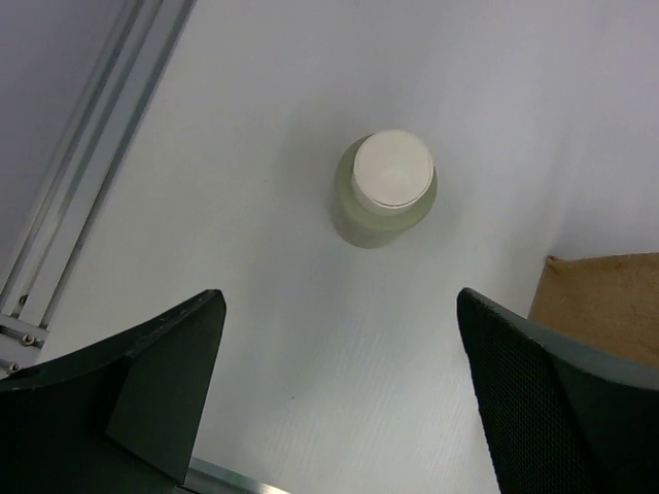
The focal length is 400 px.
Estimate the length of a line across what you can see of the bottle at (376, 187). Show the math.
Real span ≈ 6.9 cm
Opposite edges: (334, 185), (435, 192)
Span in pixels = sqrt((435 - 334)^2 + (192 - 185)^2) = 101 px
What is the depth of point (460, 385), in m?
0.38
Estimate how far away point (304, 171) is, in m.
0.39
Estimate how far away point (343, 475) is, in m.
0.36
